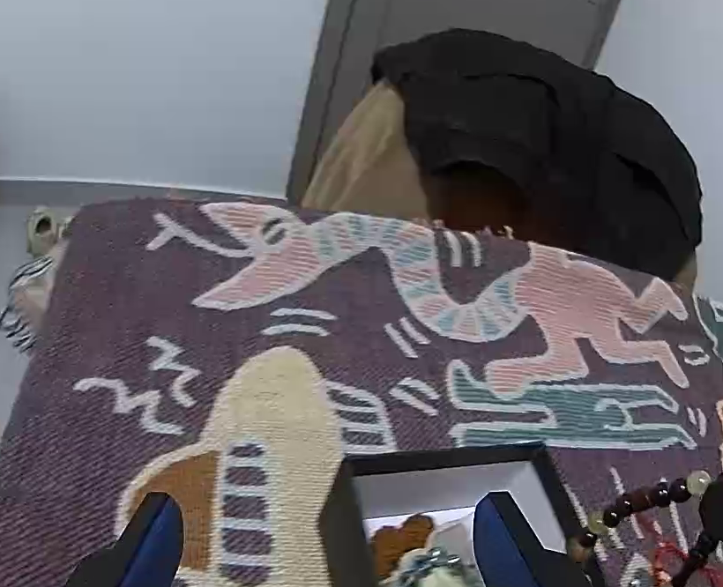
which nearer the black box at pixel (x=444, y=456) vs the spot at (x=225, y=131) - The black box at pixel (x=444, y=456).
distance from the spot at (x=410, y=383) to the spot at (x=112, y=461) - 186 millimetres.
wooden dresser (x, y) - No wooden dresser visible.
